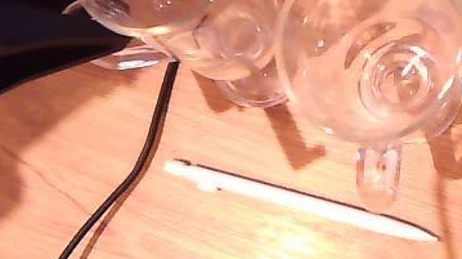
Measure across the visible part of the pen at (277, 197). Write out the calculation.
True size ≈ 15.0 cm
Endpoints: (165, 168), (438, 240)
Apparent size = √((438 − 165)² + (240 − 168)²) = 282 px
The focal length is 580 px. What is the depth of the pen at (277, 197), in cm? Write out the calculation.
Depth = focal length × true size ÷ apparent size = 580 × 15.0 ÷ 282 = 30.9 cm
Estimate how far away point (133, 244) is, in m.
0.33
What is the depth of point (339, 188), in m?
0.30
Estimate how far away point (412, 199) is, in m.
0.29
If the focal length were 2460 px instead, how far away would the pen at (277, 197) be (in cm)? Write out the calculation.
Depth = focal length × true size ÷ apparent size = 2460 × 15.0 ÷ 282 = 130.9 cm
